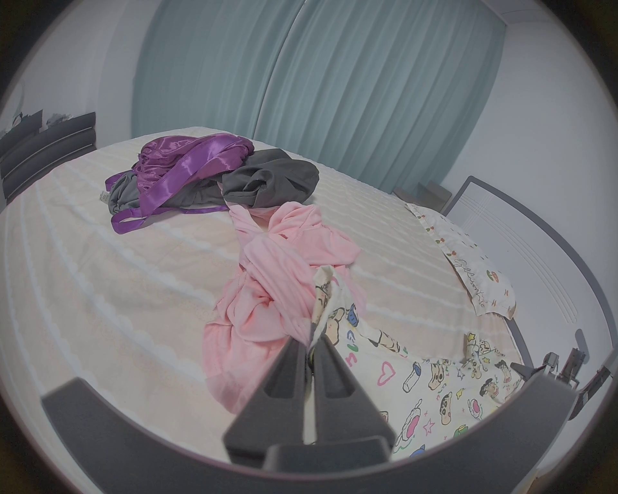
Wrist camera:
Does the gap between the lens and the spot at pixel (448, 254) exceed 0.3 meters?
yes

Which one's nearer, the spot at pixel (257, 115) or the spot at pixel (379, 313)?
It looks like the spot at pixel (379, 313) is nearer.

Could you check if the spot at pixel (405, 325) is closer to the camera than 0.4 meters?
yes

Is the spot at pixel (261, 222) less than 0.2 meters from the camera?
no

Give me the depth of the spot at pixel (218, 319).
Maybe 0.157 meters.

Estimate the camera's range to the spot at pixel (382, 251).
Its depth is about 0.406 meters.

